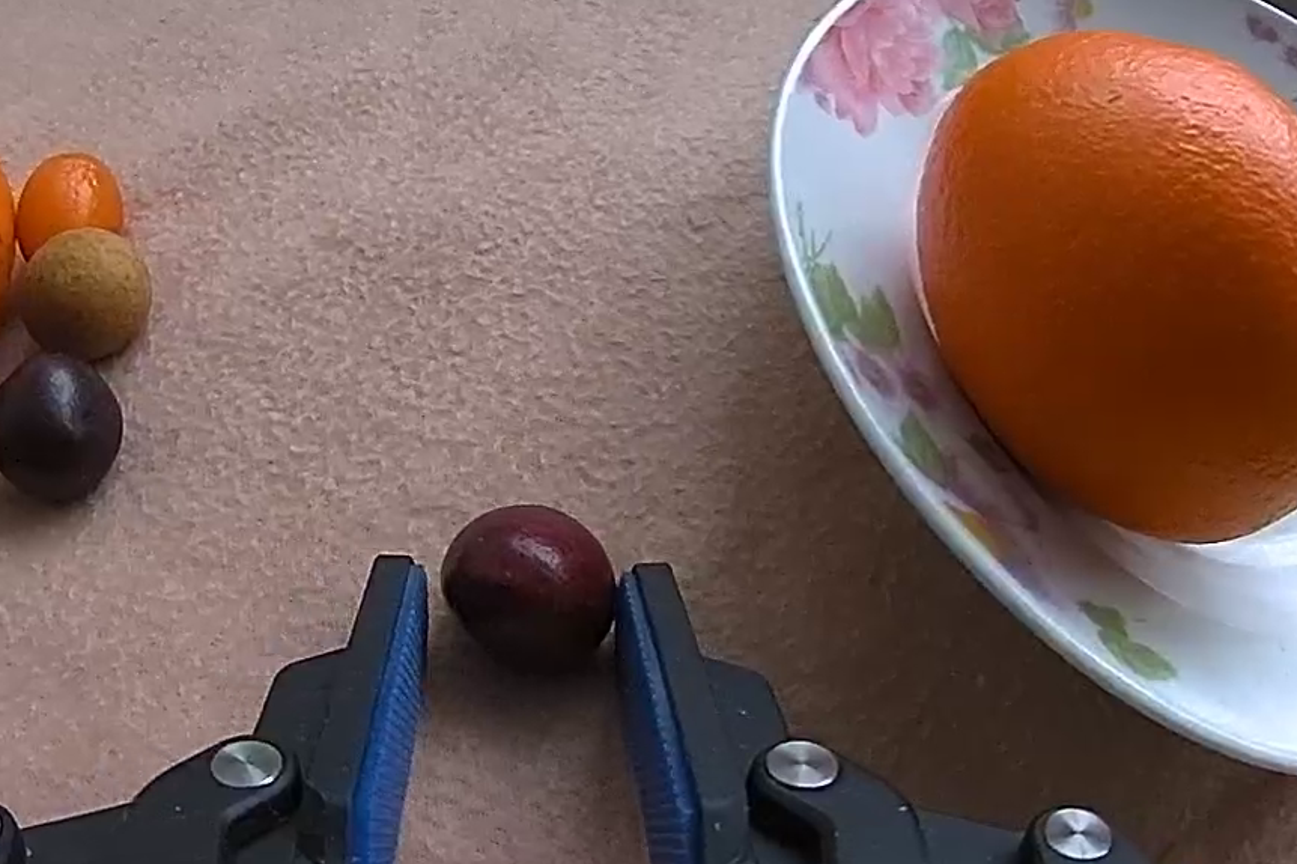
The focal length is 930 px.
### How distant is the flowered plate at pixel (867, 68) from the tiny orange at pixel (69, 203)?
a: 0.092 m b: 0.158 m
b: 0.158 m

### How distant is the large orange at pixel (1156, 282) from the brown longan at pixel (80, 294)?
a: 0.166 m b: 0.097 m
a: 0.166 m

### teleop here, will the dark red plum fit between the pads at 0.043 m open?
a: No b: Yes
b: Yes

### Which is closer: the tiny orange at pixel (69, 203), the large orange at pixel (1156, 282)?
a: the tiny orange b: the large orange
b: the large orange

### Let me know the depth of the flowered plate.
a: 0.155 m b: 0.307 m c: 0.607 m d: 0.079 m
a: 0.155 m

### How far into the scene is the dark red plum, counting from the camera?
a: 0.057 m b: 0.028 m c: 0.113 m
c: 0.113 m

